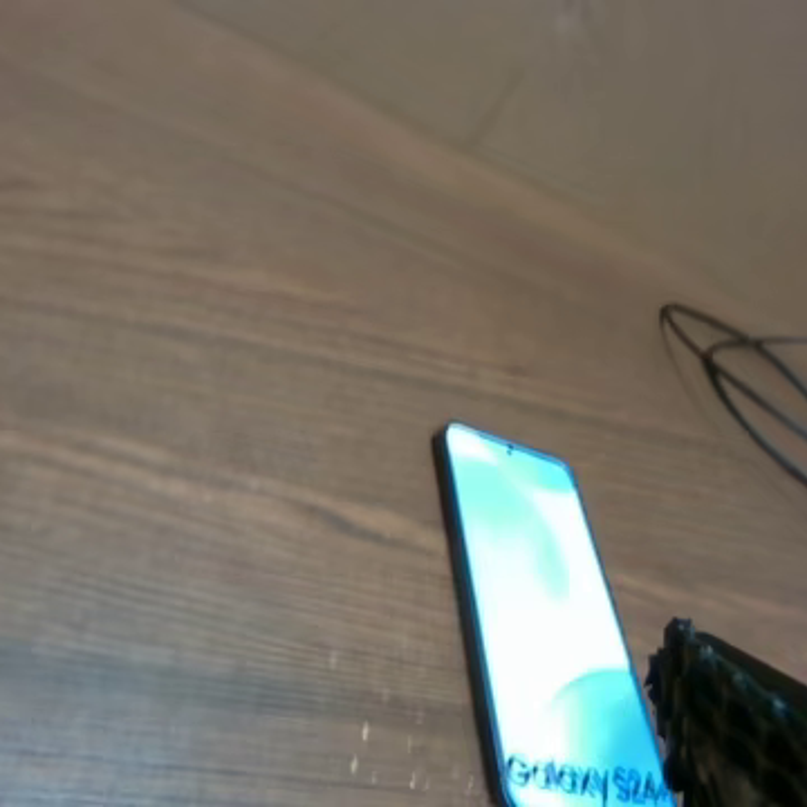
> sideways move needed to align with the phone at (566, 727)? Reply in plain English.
The left-right offset of the phone at (566, 727) with respect to the end effector is 8.4 centimeters to the right.
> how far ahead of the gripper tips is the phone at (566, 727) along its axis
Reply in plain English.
Only counting the approach direction, the phone at (566, 727) is forward of the fingertip plane by 10.2 centimeters.
